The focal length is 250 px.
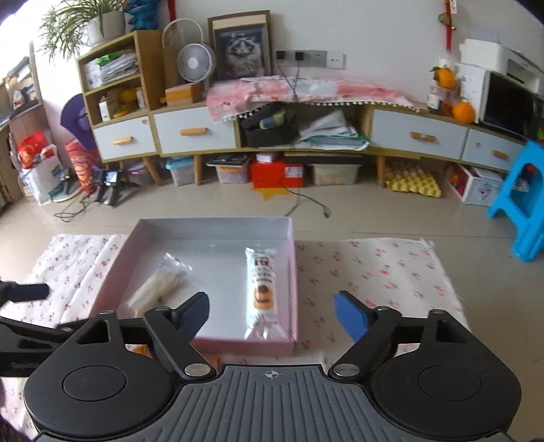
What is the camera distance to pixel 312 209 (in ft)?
3.290

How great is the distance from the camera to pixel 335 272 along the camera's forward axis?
1.150 ft

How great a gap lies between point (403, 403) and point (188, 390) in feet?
0.159

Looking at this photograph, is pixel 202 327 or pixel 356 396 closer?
pixel 356 396

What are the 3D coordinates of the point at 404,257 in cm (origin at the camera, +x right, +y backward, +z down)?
(20.3, -35.4, 3.4)

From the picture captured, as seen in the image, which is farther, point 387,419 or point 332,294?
point 332,294

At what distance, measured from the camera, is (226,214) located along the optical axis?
1014 mm

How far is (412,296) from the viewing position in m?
0.301

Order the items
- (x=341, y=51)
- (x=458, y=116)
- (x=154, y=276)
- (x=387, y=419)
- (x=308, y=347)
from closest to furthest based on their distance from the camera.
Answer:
(x=387, y=419), (x=308, y=347), (x=154, y=276), (x=458, y=116), (x=341, y=51)

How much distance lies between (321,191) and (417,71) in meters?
0.796

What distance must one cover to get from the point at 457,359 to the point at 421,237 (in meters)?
0.958

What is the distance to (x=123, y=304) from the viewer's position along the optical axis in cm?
29.2

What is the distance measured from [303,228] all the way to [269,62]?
78.1cm

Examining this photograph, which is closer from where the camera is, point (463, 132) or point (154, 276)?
point (154, 276)

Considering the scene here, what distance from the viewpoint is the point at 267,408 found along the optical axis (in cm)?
4.4

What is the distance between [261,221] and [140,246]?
20.1cm

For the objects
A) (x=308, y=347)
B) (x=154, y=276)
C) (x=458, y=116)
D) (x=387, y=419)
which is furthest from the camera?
(x=458, y=116)

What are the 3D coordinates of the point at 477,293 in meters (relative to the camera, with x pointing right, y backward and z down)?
(0.703, -0.646, 0.202)

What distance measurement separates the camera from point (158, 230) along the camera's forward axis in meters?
0.392

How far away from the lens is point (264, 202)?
41.69 inches

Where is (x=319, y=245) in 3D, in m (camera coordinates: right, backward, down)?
(0.071, -0.391, 0.017)

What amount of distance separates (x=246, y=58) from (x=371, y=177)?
2.755ft

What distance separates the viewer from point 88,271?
35.9 centimetres
